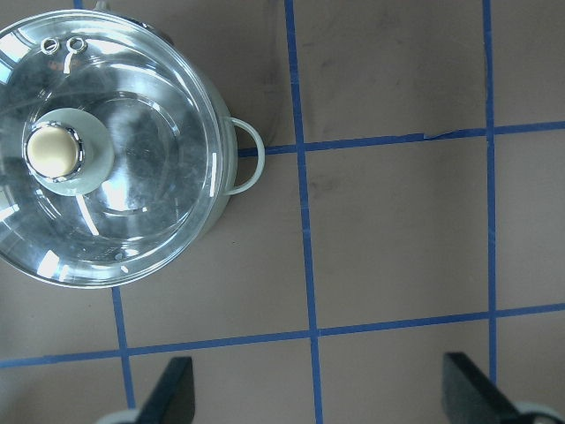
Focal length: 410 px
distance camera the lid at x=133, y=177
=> Its depth is about 0.412 m.
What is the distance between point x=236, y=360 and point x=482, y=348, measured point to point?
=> Somewhere around 0.328 m.
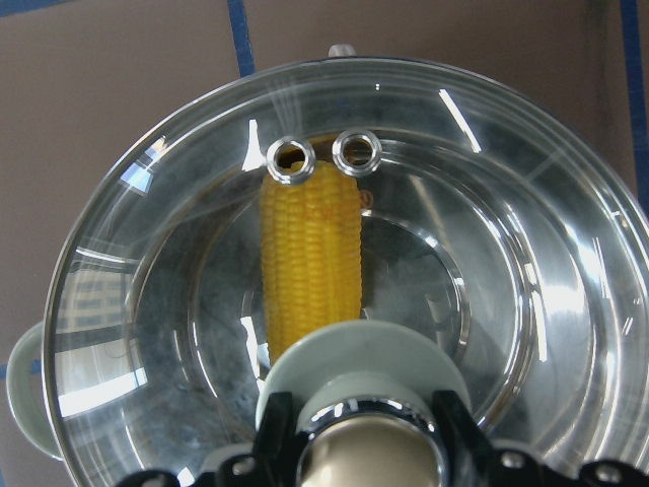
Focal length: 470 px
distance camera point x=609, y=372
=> Its depth is about 0.198 m.
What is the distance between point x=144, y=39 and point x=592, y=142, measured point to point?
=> Somewhere around 0.291 m.
